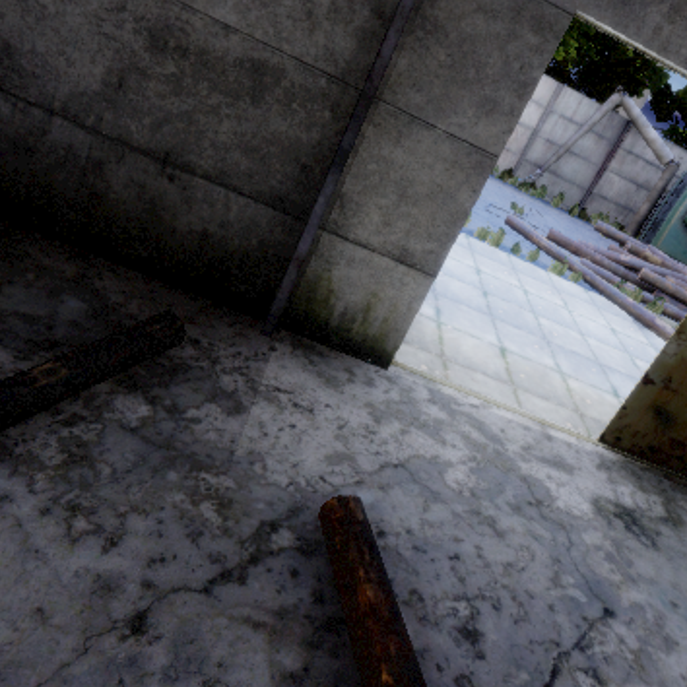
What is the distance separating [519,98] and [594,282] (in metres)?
9.31

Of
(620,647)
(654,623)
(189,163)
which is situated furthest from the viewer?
(189,163)

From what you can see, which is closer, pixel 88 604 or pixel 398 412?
pixel 88 604

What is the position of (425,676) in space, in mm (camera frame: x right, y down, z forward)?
(522, 1985, 3868)

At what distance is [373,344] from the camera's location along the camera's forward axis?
21.5 ft

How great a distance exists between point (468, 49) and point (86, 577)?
186 inches

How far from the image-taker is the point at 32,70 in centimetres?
554

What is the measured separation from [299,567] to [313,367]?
234 centimetres

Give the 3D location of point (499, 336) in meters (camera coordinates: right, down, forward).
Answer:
(2.35, -0.12, 9.02)

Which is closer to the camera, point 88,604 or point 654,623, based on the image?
point 88,604

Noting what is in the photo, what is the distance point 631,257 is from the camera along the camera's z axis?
52.0 feet

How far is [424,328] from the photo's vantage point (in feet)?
26.9

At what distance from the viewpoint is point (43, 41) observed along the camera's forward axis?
5.41 meters

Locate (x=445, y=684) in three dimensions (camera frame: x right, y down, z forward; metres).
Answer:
(0.64, 2.04, 3.87)

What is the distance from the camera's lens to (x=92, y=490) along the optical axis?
162 inches

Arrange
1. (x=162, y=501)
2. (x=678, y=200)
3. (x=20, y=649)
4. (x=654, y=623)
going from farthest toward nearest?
(x=678, y=200)
(x=654, y=623)
(x=162, y=501)
(x=20, y=649)

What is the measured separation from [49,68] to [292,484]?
13.4 ft

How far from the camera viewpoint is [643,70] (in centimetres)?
2418

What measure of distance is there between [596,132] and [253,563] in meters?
21.3

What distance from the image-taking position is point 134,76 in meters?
5.48

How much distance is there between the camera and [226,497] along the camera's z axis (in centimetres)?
444

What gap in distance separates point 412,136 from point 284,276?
70.0 inches

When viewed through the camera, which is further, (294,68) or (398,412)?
(398,412)
